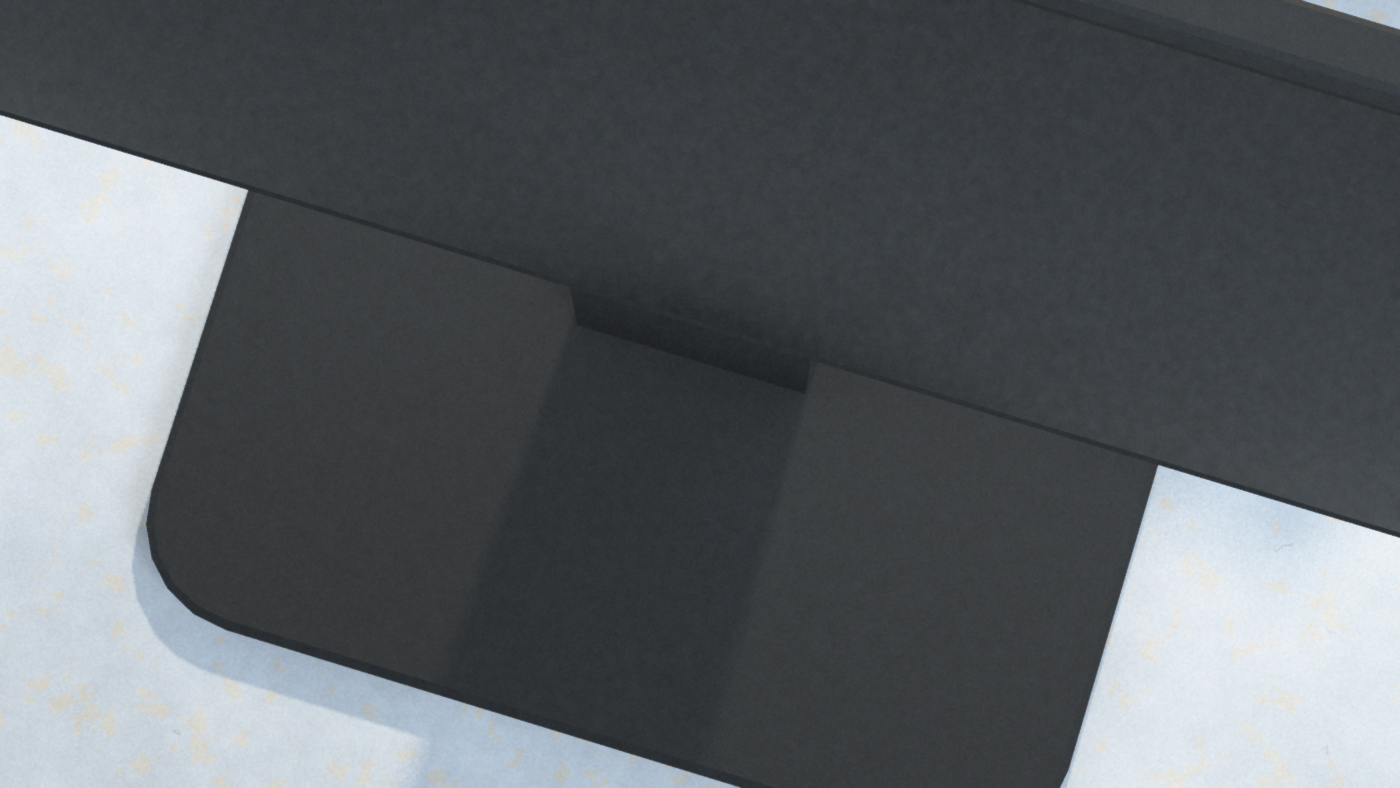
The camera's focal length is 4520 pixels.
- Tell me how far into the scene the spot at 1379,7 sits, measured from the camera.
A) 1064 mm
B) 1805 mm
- A
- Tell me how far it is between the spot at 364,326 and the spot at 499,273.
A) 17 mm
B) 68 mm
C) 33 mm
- C
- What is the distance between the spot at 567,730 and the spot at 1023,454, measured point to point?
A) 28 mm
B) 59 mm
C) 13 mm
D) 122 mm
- D
